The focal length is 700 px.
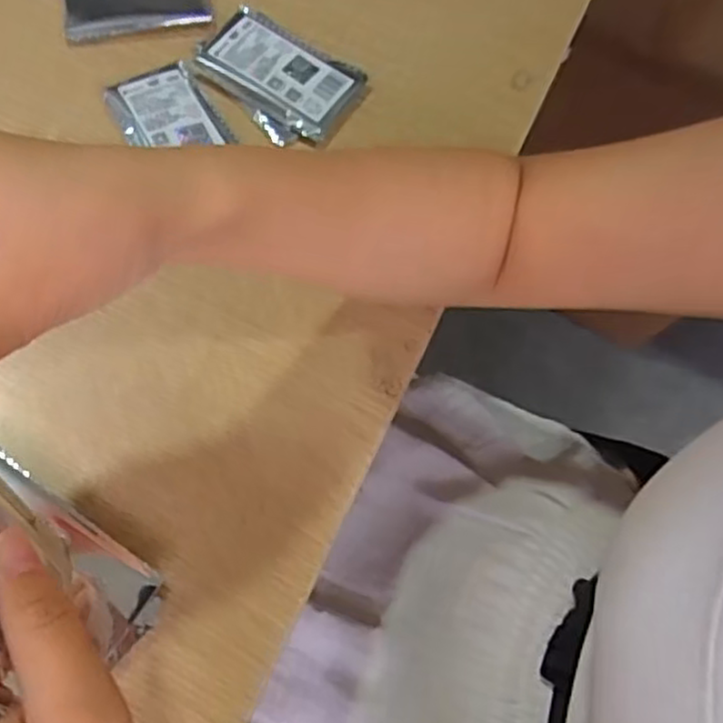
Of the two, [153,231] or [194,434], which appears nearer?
[153,231]

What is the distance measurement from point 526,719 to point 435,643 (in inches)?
2.09

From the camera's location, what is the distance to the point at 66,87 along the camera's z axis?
410 mm

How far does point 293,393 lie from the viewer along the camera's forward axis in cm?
36.3

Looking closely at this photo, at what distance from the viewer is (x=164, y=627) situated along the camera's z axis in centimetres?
30.1

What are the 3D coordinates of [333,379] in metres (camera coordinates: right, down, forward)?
(-0.019, 0.010, 0.372)

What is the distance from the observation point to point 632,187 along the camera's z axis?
1.000ft

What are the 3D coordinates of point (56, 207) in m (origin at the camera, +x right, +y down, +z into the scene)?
(-0.083, -0.042, 0.177)

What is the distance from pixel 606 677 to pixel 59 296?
0.223 m

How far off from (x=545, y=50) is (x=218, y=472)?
0.364m

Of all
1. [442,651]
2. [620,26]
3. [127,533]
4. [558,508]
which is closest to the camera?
[127,533]

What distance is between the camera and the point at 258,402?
35.6 centimetres

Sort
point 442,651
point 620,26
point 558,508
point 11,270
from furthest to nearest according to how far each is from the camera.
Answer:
point 620,26, point 558,508, point 442,651, point 11,270

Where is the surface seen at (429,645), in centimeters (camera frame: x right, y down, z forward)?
(3.1, 15.4, 40.1)

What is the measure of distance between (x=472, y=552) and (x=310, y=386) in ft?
0.471

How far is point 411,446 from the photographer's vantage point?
0.475 meters

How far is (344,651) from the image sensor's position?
1.442 feet

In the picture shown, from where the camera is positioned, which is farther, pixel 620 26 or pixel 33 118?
pixel 620 26

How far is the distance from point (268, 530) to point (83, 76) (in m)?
0.302

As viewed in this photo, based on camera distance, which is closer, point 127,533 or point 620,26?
point 127,533

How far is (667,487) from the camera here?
0.292 metres

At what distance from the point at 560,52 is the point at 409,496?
31.0 cm

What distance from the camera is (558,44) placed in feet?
1.667
